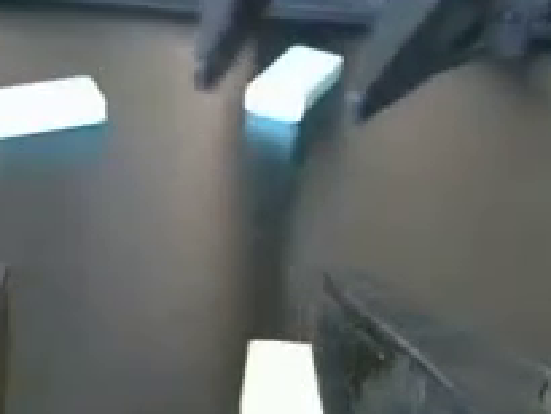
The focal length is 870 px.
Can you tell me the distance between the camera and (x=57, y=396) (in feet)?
1.024

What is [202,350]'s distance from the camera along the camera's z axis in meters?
0.341

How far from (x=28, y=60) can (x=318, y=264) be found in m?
0.237

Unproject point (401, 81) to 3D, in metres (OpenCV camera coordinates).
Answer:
(0.031, -0.032, 0.232)

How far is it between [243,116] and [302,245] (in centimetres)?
11.1

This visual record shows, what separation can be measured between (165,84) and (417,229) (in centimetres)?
17.3

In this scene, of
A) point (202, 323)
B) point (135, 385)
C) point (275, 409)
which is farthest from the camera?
point (202, 323)

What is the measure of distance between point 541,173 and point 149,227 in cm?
20.2

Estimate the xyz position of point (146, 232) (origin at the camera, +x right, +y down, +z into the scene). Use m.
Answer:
(-0.059, 0.012, 0.395)

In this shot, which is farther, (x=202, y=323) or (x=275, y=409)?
(x=202, y=323)

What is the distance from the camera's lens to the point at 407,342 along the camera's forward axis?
0.087 metres

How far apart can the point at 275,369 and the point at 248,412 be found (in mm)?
17

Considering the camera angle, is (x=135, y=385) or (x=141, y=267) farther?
(x=141, y=267)

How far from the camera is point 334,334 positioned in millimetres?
103

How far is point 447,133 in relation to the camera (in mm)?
493

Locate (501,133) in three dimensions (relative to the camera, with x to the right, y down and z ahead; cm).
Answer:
(11.7, -4.0, 49.8)

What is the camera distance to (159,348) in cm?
33.9

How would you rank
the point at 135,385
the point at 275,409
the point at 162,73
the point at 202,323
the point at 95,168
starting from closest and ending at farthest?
the point at 275,409 < the point at 135,385 < the point at 202,323 < the point at 95,168 < the point at 162,73

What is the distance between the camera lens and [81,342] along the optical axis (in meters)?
0.336

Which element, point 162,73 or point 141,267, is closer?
point 141,267

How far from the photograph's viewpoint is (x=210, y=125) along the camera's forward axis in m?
0.474

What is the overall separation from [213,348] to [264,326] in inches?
0.96

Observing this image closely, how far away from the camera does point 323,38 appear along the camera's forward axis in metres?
0.574
